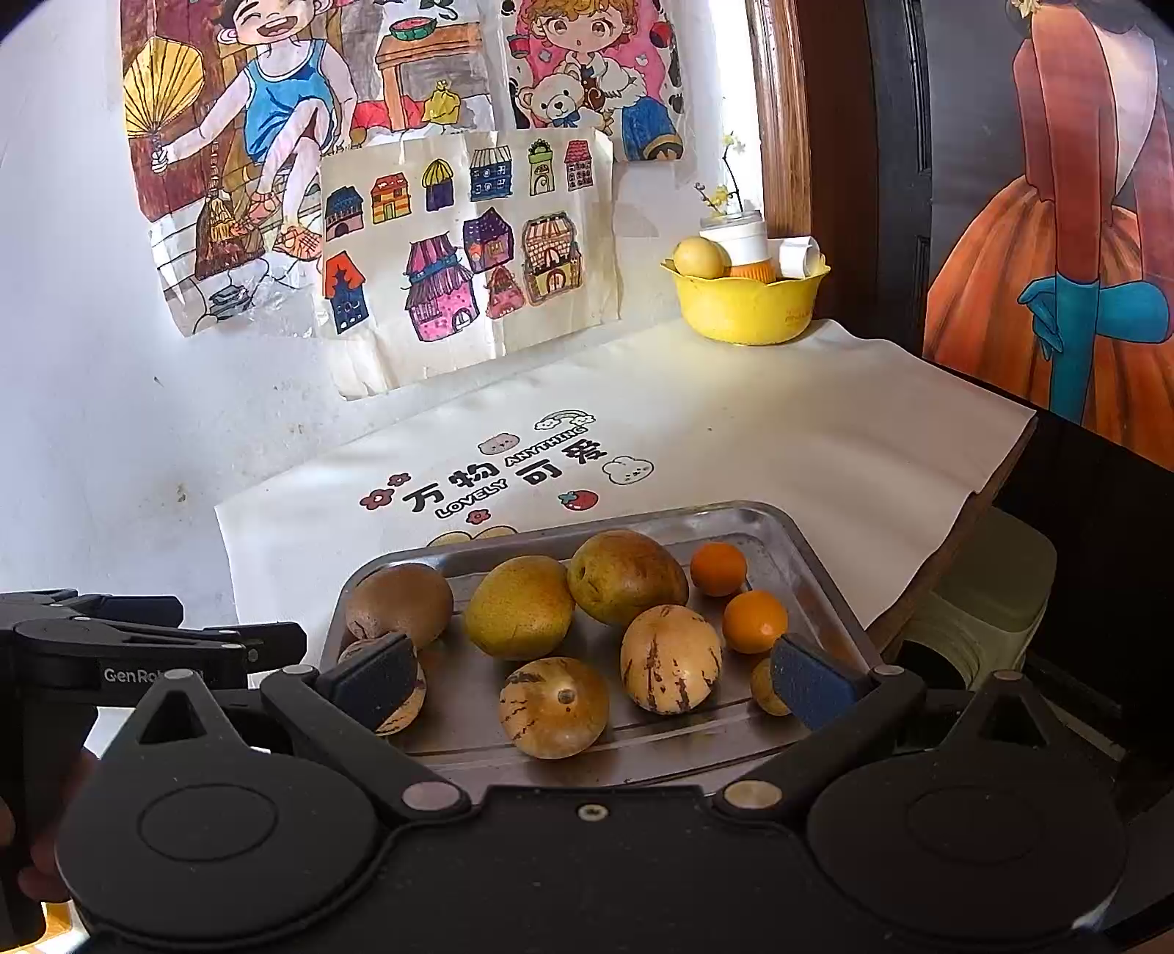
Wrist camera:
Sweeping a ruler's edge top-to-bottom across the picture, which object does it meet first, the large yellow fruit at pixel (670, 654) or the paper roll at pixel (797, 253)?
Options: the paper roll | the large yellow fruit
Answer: the paper roll
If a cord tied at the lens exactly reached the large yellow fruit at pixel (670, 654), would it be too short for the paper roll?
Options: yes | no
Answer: yes
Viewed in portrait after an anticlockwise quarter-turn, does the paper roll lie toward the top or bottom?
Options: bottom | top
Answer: top
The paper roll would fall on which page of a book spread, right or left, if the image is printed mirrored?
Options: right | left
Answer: left
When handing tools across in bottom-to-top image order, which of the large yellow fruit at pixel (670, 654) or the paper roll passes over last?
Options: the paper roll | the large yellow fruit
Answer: the paper roll
